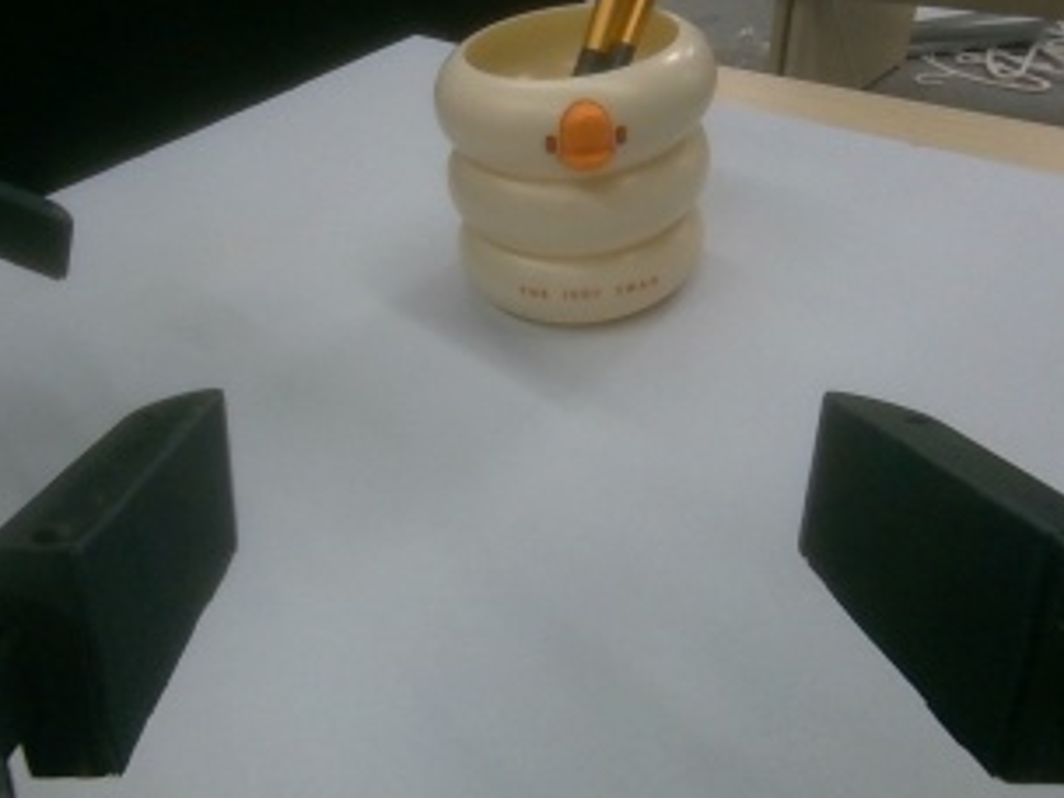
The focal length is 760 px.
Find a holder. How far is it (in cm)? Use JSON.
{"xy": [579, 166], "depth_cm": 25.0}
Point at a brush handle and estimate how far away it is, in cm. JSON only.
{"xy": [617, 8], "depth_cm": 28.5}
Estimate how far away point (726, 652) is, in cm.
19.9
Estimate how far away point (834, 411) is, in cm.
9.3
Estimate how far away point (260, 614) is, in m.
0.229
